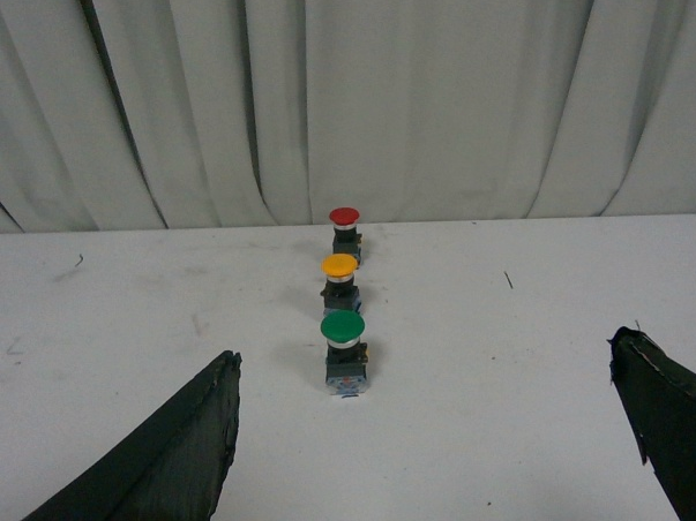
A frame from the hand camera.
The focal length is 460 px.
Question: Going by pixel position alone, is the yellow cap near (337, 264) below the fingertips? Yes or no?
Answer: no

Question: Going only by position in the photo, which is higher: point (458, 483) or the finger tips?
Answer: the finger tips

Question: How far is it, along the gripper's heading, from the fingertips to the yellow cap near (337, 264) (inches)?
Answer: 13.3

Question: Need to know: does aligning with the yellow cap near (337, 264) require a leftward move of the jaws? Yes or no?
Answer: yes

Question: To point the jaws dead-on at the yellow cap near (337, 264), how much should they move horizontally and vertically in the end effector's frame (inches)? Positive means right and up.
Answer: -1.7, -7.4

